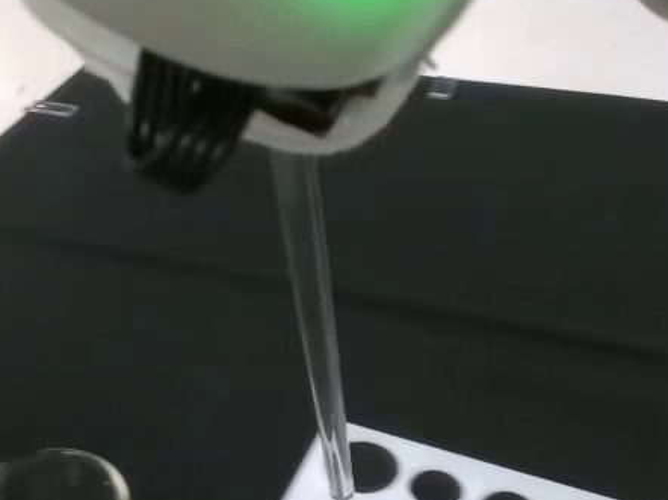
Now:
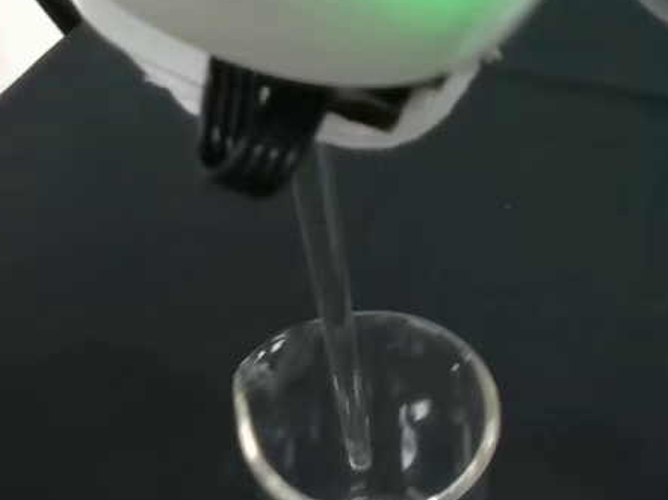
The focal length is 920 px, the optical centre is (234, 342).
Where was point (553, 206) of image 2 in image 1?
[243, 368]
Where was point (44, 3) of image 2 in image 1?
out of view
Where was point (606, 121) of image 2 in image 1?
[286, 305]
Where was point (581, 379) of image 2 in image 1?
[247, 494]
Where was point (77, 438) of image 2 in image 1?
out of view
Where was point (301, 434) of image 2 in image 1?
out of view
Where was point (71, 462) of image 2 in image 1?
out of view
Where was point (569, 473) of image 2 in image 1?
out of view
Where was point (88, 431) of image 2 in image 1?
out of view
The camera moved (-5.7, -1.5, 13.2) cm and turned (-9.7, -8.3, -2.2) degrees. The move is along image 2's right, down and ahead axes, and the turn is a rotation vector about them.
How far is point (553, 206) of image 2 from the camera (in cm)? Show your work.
Match in image 1: (243, 368)
Lens distortion: small
Corrected for the turn = (243, 368) rotated by (9.7, 8.3, 2.2) degrees = (380, 213)
Disparity in x = 380 - 553 = -173 px
Pixels from centre = 380 - 234 = 146 px
Depth = (focal length × move right - pixels from centre × move ahead) / disparity = (920 × (-5.7) - 146 × 13.2) / (-173) = (-5244 - 1927.2) / (-173) = -7171.2 / (-173) = 41.5 cm
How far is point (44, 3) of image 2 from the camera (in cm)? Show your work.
Match in image 1: out of view, so can't triangulate
Depth by eye ≈ 61.0 cm
